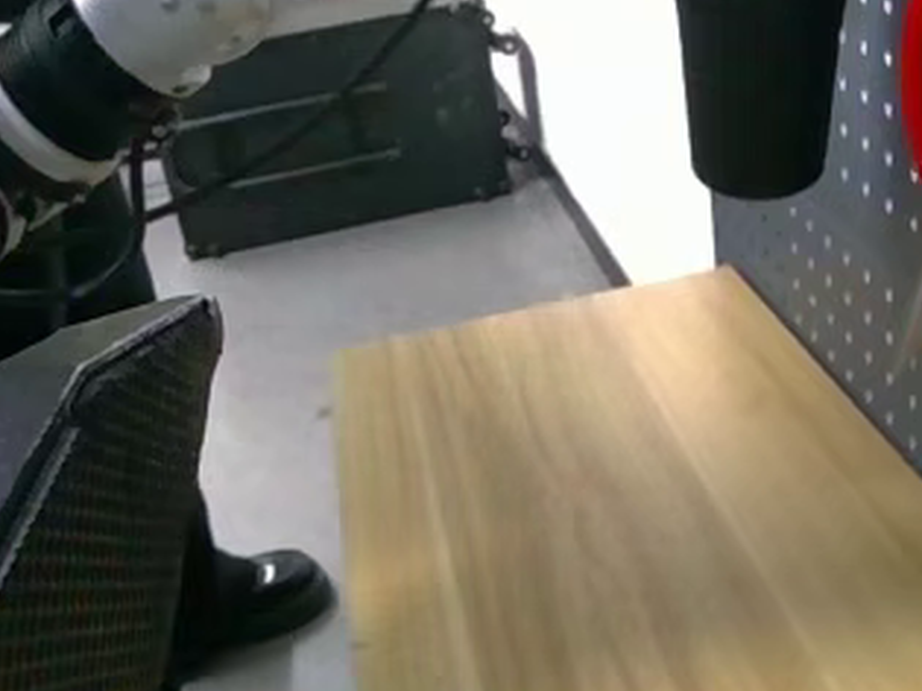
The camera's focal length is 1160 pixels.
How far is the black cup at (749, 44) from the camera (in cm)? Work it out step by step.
Real span ≈ 6.3 cm
Edge pixels: (684, 53), (838, 34)
Span in the image = √((838 − 684)² + (53 − 34)²) = 155 px
Depth = focal length × real span / span in the image = 1160 × 6.3 / 155 = 47.1 cm
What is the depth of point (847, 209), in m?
0.614
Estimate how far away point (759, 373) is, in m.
0.680
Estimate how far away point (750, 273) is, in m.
0.800
